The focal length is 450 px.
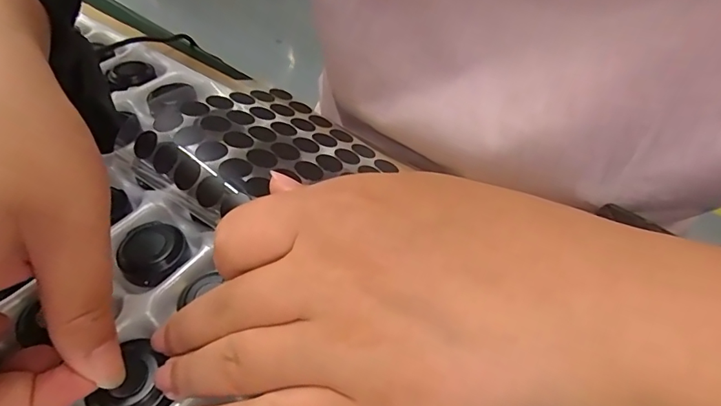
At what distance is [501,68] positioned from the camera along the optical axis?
21.7 cm

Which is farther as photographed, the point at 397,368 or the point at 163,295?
the point at 163,295

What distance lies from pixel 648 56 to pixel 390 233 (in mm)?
128

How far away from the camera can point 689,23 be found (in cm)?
16.1

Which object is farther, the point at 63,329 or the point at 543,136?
the point at 543,136

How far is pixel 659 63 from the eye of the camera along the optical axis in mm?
170

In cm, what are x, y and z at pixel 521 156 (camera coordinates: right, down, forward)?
(7.9, -2.3, 22.1)

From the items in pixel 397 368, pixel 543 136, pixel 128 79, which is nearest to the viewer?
pixel 397 368

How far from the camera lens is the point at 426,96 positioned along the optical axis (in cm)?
24.5

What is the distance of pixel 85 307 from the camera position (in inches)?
5.82

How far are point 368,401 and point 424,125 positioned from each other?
17.0 cm

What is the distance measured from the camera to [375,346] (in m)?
0.116

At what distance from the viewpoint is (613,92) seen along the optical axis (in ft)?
0.605

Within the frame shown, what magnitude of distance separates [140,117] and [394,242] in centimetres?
22.2

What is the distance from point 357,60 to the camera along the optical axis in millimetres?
255

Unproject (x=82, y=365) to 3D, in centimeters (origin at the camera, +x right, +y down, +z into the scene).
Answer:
(-9.2, 5.4, 15.0)

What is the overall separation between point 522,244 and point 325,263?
0.178 feet

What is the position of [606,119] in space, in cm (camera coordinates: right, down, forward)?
(10.4, -3.5, 19.2)

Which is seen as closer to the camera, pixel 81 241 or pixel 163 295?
pixel 81 241

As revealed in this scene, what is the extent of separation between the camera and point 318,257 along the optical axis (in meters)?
0.126

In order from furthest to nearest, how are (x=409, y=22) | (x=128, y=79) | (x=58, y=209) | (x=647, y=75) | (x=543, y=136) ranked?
(x=128, y=79) > (x=409, y=22) > (x=543, y=136) > (x=647, y=75) > (x=58, y=209)

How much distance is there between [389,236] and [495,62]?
13.4 cm

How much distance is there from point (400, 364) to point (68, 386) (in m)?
0.113
